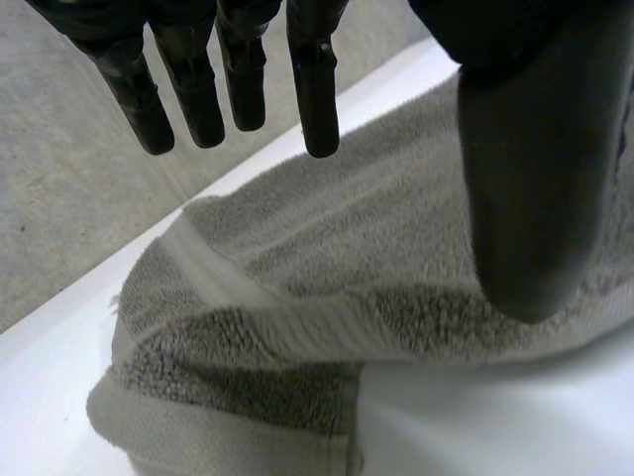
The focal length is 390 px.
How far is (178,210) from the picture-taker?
637 millimetres

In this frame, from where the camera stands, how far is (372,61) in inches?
33.95

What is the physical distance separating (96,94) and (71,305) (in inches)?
12.10

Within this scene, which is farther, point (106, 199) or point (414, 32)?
point (414, 32)

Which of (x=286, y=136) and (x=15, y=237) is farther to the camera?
(x=286, y=136)

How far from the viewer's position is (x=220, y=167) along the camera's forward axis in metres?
0.688

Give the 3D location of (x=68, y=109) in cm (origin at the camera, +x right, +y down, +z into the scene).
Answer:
(-35.5, -18.8, 55.0)

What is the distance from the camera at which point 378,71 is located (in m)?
0.838

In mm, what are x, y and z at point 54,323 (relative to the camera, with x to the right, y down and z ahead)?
(-317, 100, 465)

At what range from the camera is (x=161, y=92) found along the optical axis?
0.618m

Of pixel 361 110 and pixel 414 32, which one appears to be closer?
pixel 361 110

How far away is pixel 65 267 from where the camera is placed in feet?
1.866

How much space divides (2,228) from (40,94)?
19.0 centimetres

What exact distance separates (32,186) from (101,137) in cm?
11.6

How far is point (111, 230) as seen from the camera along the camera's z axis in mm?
599

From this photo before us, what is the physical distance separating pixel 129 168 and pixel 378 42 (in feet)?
1.981

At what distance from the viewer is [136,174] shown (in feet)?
2.002
